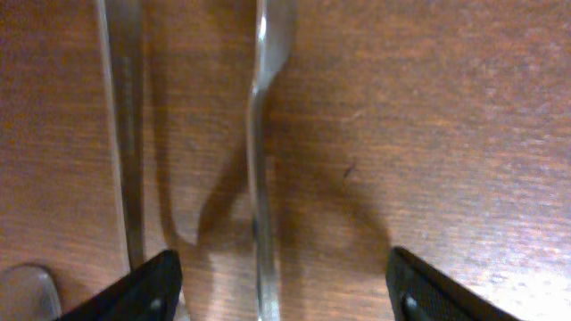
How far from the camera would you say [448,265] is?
3.87 inches

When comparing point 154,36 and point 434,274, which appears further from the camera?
point 154,36

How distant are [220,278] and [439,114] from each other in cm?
9.7

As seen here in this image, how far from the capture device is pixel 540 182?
9.3cm

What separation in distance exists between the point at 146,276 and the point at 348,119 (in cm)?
7.6

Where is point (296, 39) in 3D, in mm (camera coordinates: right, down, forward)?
(3, -41, 98)

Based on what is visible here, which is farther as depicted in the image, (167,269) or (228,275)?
(228,275)

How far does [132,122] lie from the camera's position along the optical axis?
0.107 meters

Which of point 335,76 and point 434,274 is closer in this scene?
point 434,274

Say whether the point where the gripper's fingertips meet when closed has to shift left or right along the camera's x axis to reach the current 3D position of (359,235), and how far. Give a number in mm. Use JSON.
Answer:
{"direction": "right", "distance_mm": 26}

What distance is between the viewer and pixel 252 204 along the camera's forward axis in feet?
0.343

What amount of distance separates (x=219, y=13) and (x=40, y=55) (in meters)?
0.072

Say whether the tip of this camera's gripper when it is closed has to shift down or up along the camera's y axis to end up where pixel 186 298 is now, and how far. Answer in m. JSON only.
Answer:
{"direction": "down", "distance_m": 0.019}

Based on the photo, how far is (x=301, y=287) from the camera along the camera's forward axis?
105 mm

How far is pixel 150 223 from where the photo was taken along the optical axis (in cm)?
11.0

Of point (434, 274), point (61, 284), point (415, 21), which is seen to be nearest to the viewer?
point (434, 274)

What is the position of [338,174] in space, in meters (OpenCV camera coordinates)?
(0.018, 0.004, 0.101)

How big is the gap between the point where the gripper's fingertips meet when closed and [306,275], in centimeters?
1.5

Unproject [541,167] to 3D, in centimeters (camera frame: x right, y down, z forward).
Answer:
(8.2, 0.2, 9.2)

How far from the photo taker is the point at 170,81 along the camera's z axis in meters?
0.104

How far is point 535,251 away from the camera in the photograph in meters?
0.095

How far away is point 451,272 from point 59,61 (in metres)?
0.161

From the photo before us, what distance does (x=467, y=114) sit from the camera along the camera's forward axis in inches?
3.68

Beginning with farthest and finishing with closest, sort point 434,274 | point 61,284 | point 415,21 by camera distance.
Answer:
point 61,284 > point 415,21 > point 434,274

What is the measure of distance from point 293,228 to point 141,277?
50 millimetres

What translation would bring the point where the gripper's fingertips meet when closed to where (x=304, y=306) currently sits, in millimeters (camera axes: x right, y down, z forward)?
(8, 20, 11)
